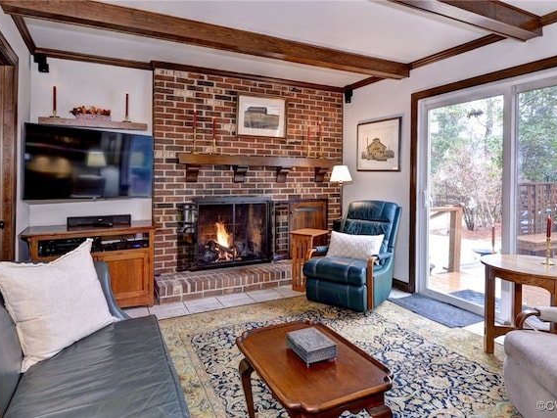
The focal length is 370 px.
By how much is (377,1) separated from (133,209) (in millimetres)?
3058

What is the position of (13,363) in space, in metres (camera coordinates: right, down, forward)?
(-1.07, 0.62, 1.52)

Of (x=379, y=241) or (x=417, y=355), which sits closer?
(x=417, y=355)

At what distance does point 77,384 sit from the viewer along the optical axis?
149 centimetres

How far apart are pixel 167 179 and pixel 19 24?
1782mm

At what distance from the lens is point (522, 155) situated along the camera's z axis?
3.03m

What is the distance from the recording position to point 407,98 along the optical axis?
4.07 metres

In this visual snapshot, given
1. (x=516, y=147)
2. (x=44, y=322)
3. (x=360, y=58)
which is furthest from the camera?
(x=360, y=58)

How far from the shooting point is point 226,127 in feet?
14.2

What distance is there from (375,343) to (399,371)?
415 millimetres

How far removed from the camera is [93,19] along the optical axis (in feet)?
8.63

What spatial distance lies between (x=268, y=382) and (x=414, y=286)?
293cm

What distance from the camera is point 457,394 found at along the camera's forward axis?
2098 millimetres

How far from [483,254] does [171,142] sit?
10.8ft

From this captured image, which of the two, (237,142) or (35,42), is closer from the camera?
(35,42)

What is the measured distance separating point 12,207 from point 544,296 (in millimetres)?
4178

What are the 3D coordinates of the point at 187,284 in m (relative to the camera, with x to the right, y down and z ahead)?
(-0.91, 0.76, 3.77)

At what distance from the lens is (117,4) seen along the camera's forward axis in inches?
105

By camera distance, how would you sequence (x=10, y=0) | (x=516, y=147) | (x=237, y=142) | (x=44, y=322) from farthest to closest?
(x=237, y=142), (x=516, y=147), (x=10, y=0), (x=44, y=322)

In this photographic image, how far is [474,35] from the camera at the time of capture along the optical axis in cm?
319

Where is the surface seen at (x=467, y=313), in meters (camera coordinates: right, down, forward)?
(1.72, 0.95, 3.37)

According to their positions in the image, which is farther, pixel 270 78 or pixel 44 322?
pixel 270 78

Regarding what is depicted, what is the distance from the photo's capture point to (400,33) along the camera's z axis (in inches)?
125
